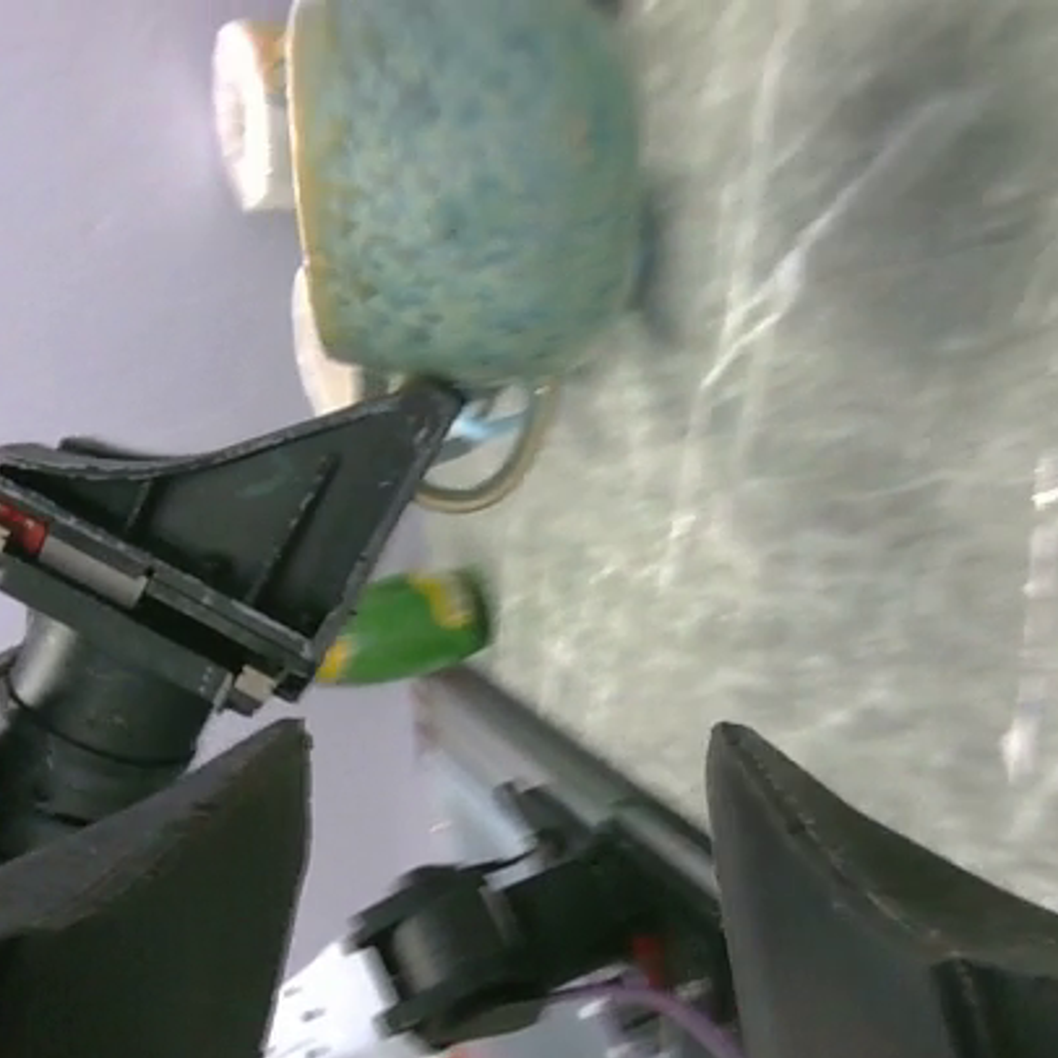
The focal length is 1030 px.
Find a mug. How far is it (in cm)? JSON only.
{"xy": [459, 181], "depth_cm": 24.3}
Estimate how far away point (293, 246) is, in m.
0.69
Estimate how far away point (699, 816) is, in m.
0.51
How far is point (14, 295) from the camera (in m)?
0.62
